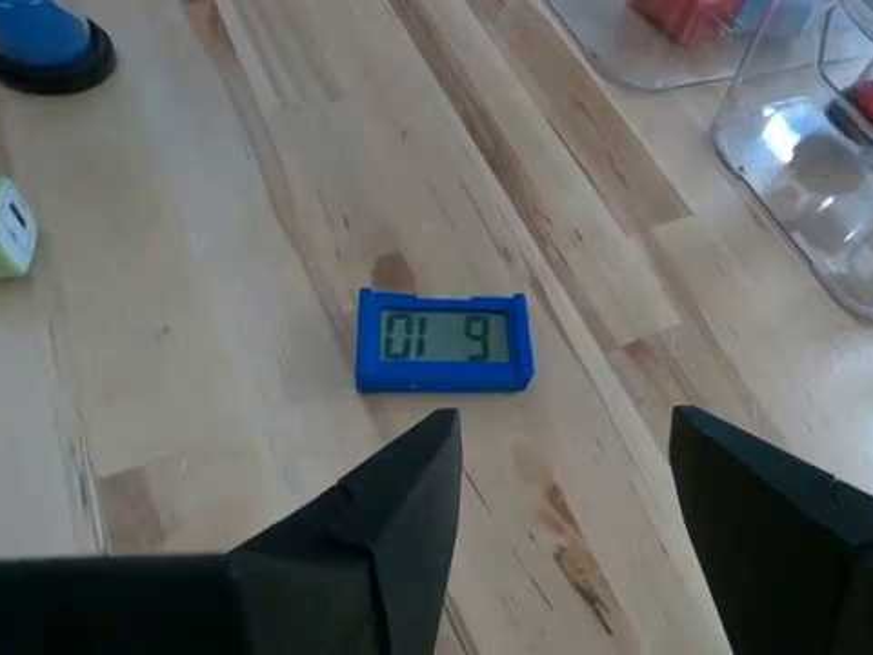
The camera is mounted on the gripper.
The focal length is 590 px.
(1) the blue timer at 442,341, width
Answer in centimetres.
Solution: 3.5 centimetres
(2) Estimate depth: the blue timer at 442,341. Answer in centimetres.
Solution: 21.3 centimetres
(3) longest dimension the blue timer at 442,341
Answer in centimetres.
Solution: 6.2 centimetres
